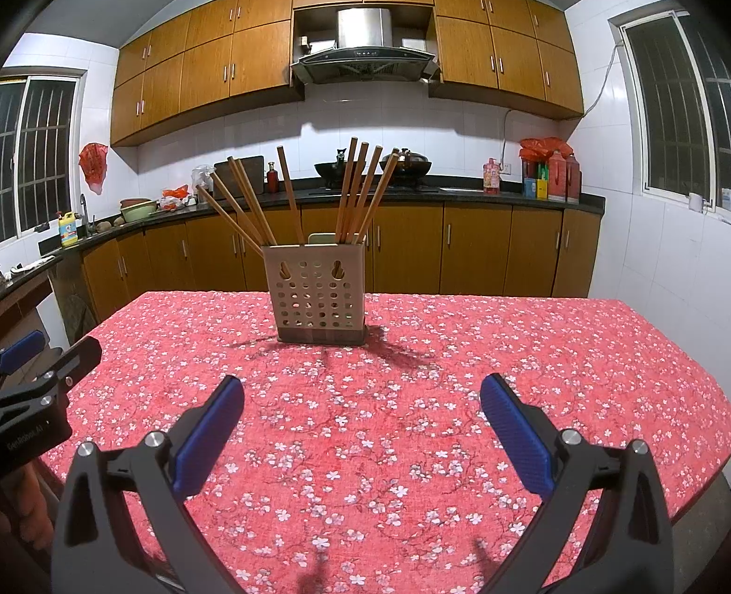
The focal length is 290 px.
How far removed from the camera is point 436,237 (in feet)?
4.920

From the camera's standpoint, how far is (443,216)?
4.763 feet

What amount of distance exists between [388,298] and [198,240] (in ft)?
4.801

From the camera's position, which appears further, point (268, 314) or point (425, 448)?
point (268, 314)

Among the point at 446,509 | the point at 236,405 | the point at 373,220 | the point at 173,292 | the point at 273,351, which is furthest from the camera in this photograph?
the point at 373,220

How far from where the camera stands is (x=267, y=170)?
73.79 inches

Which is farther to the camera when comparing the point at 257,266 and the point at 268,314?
the point at 257,266

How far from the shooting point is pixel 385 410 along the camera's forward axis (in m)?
0.281

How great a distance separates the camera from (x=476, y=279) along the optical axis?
1590 millimetres

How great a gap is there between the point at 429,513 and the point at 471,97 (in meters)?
2.202

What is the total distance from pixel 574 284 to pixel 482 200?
3.005 feet

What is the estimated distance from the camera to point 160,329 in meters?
0.429

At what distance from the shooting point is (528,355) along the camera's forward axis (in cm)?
35.4

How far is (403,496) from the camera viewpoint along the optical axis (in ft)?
0.615

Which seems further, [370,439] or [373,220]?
[373,220]

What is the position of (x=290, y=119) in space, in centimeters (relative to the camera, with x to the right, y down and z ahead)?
(-54.0, -128.3, 173.6)

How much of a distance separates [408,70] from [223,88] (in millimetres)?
1198

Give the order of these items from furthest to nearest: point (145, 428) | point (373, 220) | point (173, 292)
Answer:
point (373, 220), point (173, 292), point (145, 428)

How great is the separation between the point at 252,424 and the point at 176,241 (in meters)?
1.709

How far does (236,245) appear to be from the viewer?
151.7 centimetres

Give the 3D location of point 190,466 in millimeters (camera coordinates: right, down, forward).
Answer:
(-50, 49, 60)

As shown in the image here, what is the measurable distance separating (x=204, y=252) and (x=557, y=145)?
250.9 cm

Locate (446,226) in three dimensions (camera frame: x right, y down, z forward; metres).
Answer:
(0.438, -0.379, 1.475)
